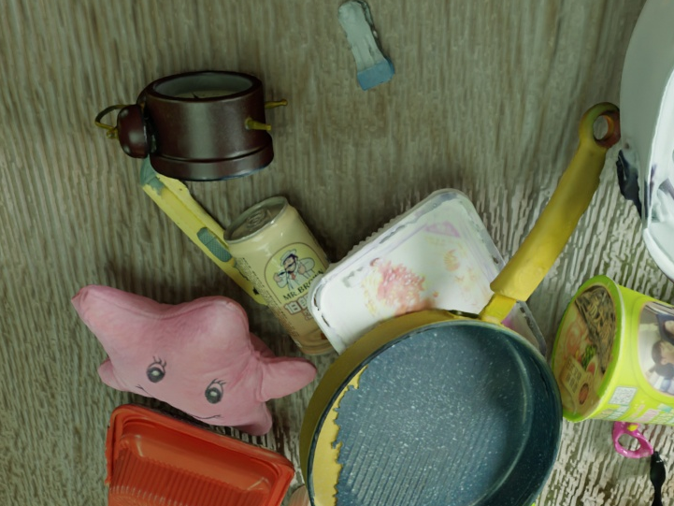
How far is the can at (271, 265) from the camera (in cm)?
65.1
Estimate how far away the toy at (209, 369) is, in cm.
68.4
